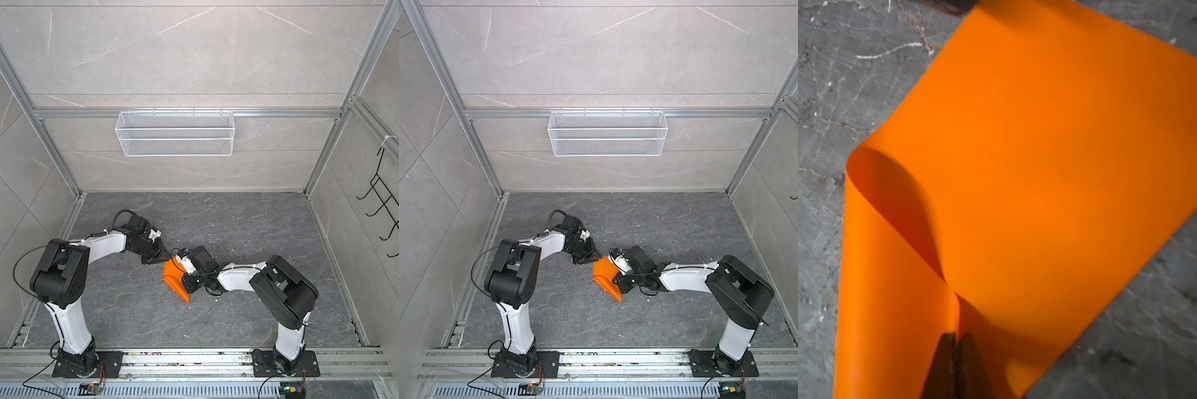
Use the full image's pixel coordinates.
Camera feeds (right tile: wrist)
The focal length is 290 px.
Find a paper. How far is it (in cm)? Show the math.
Position in the image: (1053, 137)
Endpoints: (881, 126), (1100, 312)
Apparent size = √((1100 − 881)² + (312 − 126)²) = 287 px
True size ≈ 10.0 cm
Depth = focal length × true size / apparent size = 290 × 10.0 / 287 = 10.1 cm
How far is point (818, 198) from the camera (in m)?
0.127
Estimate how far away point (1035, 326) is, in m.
0.090
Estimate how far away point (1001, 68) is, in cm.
10.5
